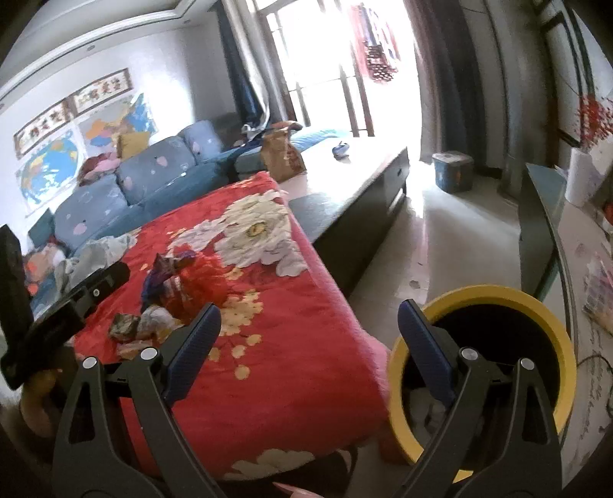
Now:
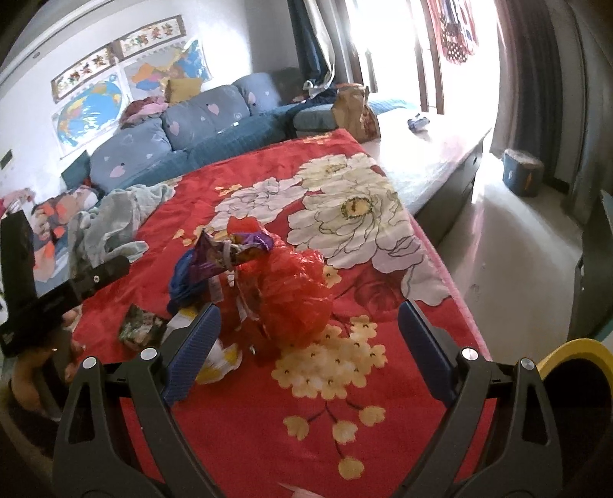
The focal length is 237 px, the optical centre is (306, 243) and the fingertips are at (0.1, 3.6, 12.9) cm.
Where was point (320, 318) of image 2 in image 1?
[219, 287]
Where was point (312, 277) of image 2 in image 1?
[212, 266]
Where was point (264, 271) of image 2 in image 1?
[191, 269]
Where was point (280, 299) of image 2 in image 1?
[197, 280]
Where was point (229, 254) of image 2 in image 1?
[173, 264]
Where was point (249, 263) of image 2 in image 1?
[185, 268]
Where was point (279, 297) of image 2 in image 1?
[196, 279]
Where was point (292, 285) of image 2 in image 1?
[202, 271]
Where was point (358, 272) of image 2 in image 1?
[252, 268]
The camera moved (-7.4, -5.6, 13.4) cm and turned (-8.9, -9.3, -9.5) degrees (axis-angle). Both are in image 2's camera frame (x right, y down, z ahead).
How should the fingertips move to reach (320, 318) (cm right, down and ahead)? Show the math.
In image 1: (219, 287)
Lens distortion: small
Corrected for the turn = (219, 287) rotated by (8.9, 9.3, 9.5) degrees = (259, 238)
Parallax in y = 238 - 318 = -80 px
Pixels from centre = 238 - 243 = -5 px
Depth = (focal length * move down - pixels from centre * move ahead) / parallax = (237 * (-5.6) - (-5) * 13.4) / (-80) = (-1327.2 - (-67)) / (-80) = -1260.2 / (-80) = 15.8 cm
Right of the camera = (x - centre x) * depth / focal length = (320 - 306) * 15.8 / 237 = 0.9 cm
Down from the camera = (y - centre y) * depth / focal length = (318 - 243) * 15.8 / 237 = 5.0 cm
From the fingertips = (right, down, depth) - fingertips = (0.9, 5.0, 15.8) - (0.1, 3.6, 12.9) = (0.8, 1.4, 2.9) cm
Is that point where the fingertips would close? no
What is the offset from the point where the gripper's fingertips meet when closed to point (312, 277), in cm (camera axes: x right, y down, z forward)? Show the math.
In image 1: (212, 266)
Lens distortion: small
Corrected for the turn = (212, 266) rotated by (8.9, 9.3, 9.5) degrees = (255, 217)
Parallax in y = 217 - 277 = -60 px
Pixels from centre = 217 - 243 = -26 px
Depth = (focal length * move down - pixels from centre * move ahead) / parallax = (237 * (-5.6) - (-26) * 13.4) / (-60) = (-1327.2 - (-348.4)) / (-60) = -978.8 / (-60) = 16.3 cm
Right of the camera = (x - centre x) * depth / focal length = (312 - 306) * 16.3 / 237 = 0.4 cm
Down from the camera = (y - centre y) * depth / focal length = (277 - 243) * 16.3 / 237 = 2.3 cm
From the fingertips = (right, down, depth) - fingertips = (0.4, 2.3, 16.3) - (0.1, 3.6, 12.9) = (0.3, -1.3, 3.4) cm
Is that point where the fingertips would close? no
